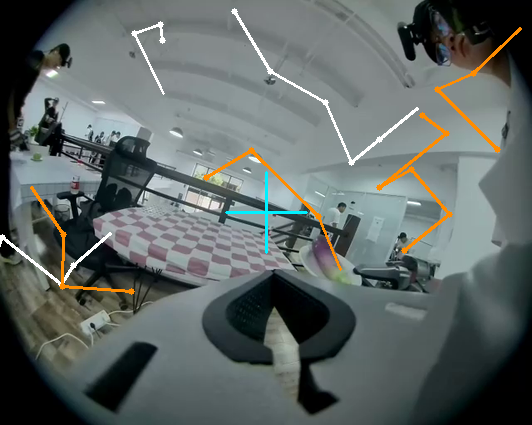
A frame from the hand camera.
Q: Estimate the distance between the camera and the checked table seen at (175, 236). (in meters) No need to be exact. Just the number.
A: 0.6
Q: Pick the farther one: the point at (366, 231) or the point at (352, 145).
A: point at (366, 231)
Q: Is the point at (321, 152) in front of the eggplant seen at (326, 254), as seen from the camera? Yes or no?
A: no
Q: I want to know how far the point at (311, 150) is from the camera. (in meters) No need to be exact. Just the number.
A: 3.4
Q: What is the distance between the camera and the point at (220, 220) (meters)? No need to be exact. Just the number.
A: 1.2
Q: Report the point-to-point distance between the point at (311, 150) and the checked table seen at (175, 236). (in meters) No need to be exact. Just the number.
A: 3.8
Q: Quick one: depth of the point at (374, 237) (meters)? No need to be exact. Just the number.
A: 2.9
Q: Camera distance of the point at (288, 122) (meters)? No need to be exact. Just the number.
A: 3.5
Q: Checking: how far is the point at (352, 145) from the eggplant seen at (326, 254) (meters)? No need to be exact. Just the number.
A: 2.7
